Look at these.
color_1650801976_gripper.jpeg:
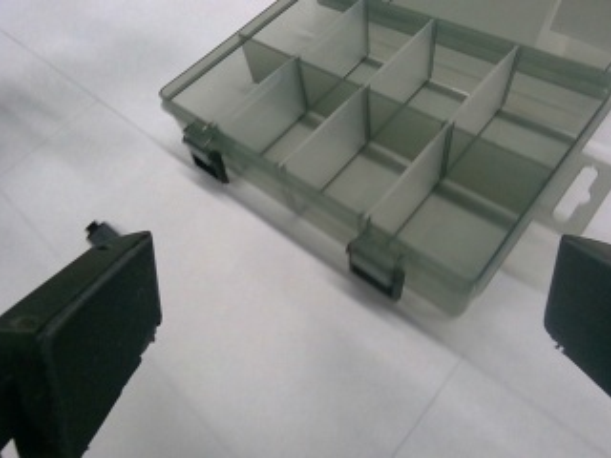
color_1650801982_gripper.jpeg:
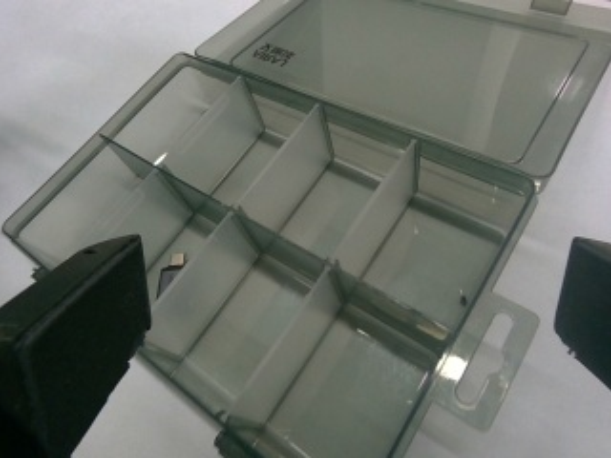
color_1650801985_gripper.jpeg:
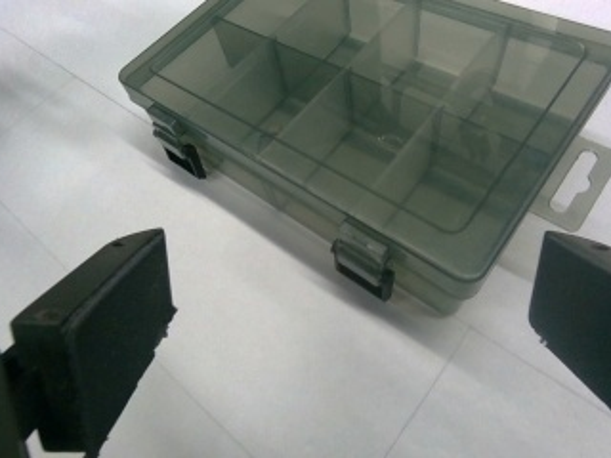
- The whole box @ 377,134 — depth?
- Approx. 0.218 m
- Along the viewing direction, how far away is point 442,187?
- Approx. 0.200 m
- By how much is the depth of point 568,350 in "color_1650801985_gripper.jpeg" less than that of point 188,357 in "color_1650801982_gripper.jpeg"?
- 0.103 m
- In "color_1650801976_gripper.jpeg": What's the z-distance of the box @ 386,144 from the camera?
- Approx. 0.230 m
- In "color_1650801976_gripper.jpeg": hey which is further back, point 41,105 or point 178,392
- Point 41,105
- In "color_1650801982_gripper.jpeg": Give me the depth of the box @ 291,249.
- Approx. 0.165 m
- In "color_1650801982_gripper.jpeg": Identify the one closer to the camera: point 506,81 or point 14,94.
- Point 506,81
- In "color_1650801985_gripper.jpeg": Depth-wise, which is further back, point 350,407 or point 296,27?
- Point 296,27
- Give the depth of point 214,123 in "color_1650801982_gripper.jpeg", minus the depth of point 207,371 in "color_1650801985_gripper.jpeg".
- 0.029 m
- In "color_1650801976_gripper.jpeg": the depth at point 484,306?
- Approx. 0.184 m
